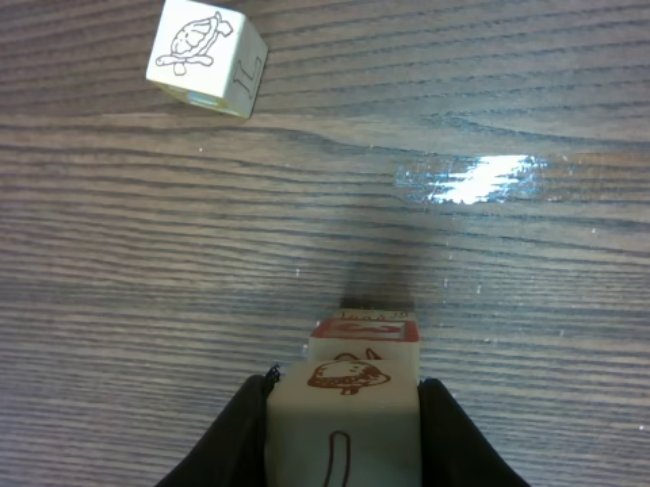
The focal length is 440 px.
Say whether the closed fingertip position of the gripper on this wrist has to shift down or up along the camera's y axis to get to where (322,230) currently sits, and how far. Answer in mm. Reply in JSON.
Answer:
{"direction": "up", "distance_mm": 40}

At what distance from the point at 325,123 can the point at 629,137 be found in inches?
4.63

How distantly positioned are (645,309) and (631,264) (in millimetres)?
18

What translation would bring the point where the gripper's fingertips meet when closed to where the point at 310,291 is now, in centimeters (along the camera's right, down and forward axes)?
(-1.3, -1.5, 8.5)

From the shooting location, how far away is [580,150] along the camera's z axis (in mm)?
161

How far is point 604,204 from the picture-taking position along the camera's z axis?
16.0cm

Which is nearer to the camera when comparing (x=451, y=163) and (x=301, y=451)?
(x=301, y=451)

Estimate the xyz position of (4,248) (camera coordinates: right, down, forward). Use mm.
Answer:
(-140, 2, 203)

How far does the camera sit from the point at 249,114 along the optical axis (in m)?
0.18

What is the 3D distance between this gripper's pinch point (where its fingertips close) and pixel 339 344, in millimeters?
23

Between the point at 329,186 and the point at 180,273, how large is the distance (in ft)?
0.24

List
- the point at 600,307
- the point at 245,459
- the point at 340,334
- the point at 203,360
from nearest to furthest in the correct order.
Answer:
the point at 245,459
the point at 340,334
the point at 600,307
the point at 203,360

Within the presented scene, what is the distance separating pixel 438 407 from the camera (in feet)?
0.26

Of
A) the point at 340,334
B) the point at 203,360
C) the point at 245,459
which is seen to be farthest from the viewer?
the point at 203,360

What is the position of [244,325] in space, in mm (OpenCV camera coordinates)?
(-33, 34, 184)

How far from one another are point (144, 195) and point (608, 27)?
7.81 inches

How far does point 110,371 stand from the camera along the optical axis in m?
0.20

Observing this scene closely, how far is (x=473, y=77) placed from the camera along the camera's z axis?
0.17 meters

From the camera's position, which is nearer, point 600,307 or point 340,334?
point 340,334

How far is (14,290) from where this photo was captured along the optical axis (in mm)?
202

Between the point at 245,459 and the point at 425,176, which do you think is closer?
the point at 245,459

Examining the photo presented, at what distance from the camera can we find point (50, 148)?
0.20 meters

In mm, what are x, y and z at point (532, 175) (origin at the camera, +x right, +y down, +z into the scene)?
(81, -27, 164)

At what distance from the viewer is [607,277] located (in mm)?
159

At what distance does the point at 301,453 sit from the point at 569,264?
0.434 feet

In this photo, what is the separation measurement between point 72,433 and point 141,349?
4.9 cm

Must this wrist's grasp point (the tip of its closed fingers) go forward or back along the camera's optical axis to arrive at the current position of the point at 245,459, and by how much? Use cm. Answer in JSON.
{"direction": "back", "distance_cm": 2.9}
